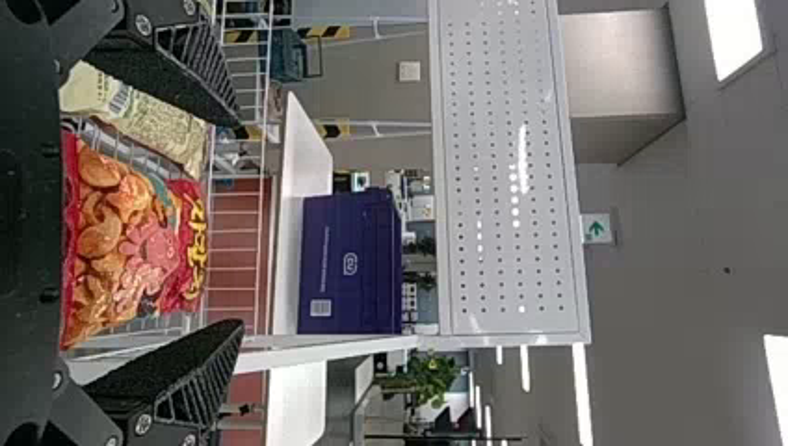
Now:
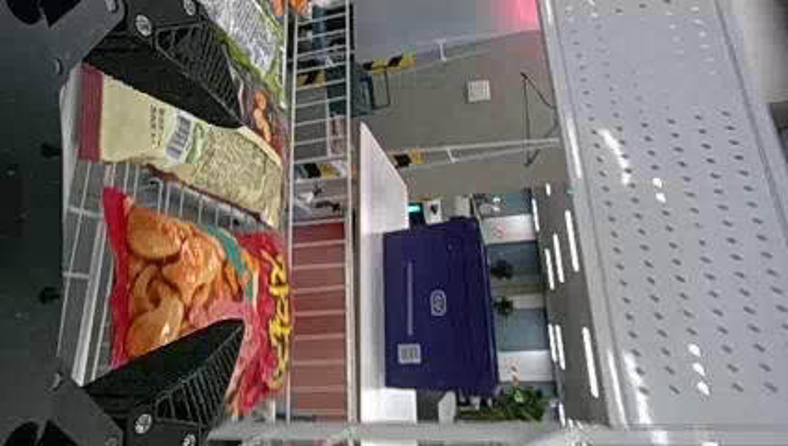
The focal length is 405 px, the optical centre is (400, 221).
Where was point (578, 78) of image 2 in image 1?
[449, 82]
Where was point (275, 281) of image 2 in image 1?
[195, 218]
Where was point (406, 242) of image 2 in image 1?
[325, 207]
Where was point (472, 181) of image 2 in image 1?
[398, 157]
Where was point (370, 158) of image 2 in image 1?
[296, 126]
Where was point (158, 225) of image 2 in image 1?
[103, 163]
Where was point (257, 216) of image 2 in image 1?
[180, 166]
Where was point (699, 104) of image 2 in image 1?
[529, 113]
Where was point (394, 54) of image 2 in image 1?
[332, 24]
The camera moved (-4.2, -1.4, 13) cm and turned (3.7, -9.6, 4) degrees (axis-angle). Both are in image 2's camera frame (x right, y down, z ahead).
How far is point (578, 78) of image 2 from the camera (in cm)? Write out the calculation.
Match in image 1: (449, 82)
Lens distortion: small
Corrected for the turn = (449, 82) rotated by (-3.7, 9.6, -4) degrees = (509, 101)
Parallax in x = 509 - 578 = -69 px
Pixels from centre = 509 - 400 = 109 px
Depth = (focal length * move right - pixels from centre * move ahead) / parallax = (405 * (-4.2) - 109 * 13) / (-69) = (-1701 - 1417) / (-69) = -3118 / (-69) = 45.2 cm
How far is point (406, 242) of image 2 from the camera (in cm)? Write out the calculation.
Match in image 1: (325, 207)
Lens distortion: small
Corrected for the turn = (325, 207) rotated by (-3.7, 9.6, -4) degrees = (394, 236)
Parallax in x = 394 - 406 = -12 px
Pixels from centre = 394 - 400 = -6 px
Depth = (focal length * move right - pixels from centre * move ahead) / parallax = (405 * (-4.2) - (-6) * 13) / (-12) = (-1701 - (-78)) / (-12) = -1623 / (-12) = 135.2 cm
